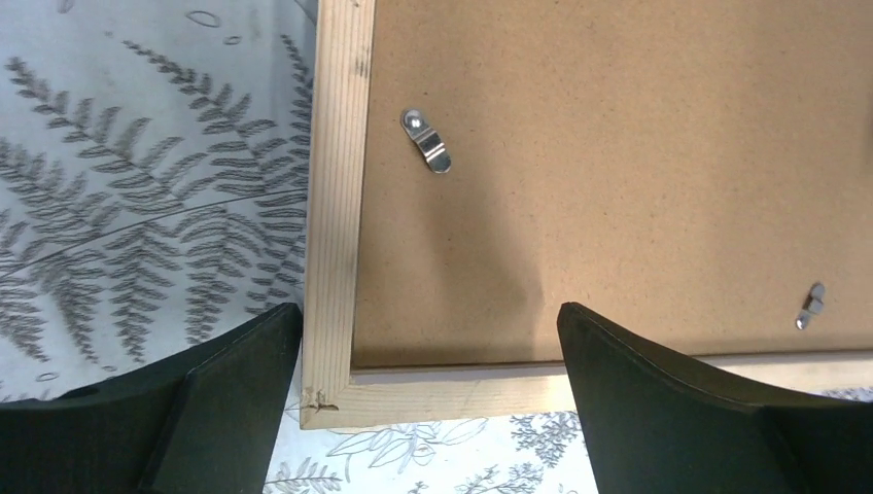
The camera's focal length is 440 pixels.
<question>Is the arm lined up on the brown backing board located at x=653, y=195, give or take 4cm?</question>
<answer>no</answer>
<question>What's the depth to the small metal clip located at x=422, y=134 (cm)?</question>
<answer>14.6cm</answer>
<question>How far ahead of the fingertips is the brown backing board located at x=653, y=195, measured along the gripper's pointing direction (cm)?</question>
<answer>4.8cm</answer>
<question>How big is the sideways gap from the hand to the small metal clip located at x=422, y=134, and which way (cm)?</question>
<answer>left: 0.3cm</answer>
